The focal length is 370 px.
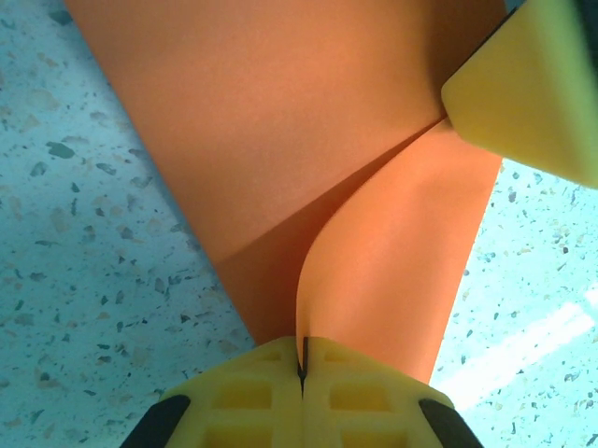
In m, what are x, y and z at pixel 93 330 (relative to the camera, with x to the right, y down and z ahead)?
(-0.047, 0.025, 0.083)

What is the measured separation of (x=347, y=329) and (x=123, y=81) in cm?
7.9

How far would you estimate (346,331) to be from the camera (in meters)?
0.096

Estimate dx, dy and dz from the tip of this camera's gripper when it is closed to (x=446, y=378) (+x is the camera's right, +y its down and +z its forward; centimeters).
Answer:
(4.3, 1.2, 1.5)

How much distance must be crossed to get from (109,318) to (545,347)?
5.03 inches

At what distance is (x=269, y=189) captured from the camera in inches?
3.40

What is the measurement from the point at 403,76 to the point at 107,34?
0.218ft

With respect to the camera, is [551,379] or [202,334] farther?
[551,379]

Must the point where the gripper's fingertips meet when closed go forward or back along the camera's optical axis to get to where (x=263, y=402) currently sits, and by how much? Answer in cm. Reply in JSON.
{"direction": "back", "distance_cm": 2.2}

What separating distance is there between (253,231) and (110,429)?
59 millimetres

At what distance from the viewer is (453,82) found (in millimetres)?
81

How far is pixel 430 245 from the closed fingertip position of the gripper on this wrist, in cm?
4.4

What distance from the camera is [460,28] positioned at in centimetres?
9.1

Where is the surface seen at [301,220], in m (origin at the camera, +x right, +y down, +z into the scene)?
(0.001, -0.001, 0.089)

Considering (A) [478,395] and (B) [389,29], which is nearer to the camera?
(B) [389,29]

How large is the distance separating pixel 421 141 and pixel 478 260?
40 millimetres

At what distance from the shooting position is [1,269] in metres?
0.077

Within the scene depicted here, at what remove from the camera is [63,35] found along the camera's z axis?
73 mm

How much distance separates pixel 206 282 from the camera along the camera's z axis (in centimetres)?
8.7

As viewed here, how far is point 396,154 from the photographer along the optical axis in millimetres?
91

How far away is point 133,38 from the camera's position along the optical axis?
74 millimetres

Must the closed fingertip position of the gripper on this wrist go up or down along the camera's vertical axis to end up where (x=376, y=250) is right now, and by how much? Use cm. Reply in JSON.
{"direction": "up", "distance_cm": 2.7}

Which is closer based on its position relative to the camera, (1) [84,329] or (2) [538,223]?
(1) [84,329]

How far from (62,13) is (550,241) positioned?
13.8 cm

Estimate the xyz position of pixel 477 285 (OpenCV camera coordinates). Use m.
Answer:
(0.052, 0.018, 0.106)
